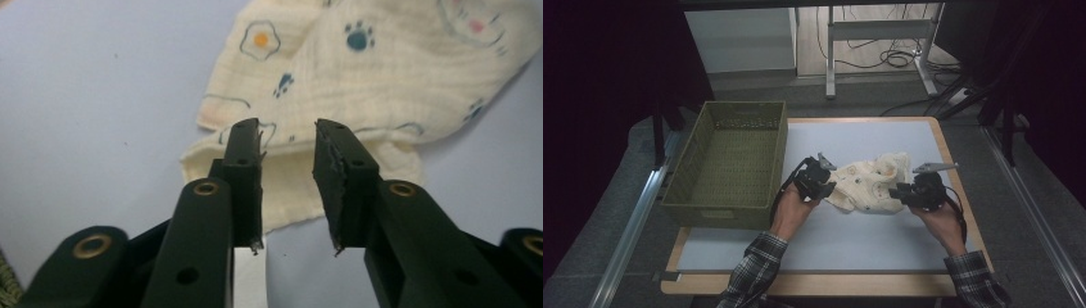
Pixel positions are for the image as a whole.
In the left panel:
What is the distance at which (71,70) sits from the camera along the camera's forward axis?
224mm

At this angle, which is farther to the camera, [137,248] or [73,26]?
[73,26]

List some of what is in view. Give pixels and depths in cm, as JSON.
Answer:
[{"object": "cloth", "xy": [360, 75], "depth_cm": 17.7}]

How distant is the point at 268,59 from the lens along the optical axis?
209mm

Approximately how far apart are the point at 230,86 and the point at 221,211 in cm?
15.0

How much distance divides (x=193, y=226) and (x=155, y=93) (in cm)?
17.2

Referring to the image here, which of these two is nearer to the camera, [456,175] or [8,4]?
[456,175]

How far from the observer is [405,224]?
0.209ft

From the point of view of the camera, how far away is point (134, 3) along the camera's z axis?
0.246 metres

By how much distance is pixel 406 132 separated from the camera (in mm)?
170

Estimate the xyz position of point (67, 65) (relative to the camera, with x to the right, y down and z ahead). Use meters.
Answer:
(-0.160, -0.070, 0.227)

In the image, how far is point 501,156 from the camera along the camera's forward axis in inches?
6.93

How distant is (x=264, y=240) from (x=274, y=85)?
0.102 m

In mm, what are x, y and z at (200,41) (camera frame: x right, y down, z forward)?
(-55, -86, 225)

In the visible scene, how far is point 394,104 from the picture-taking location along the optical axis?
0.565 feet

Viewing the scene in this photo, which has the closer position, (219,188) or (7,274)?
(219,188)

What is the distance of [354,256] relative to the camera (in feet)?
0.531

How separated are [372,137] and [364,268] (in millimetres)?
71
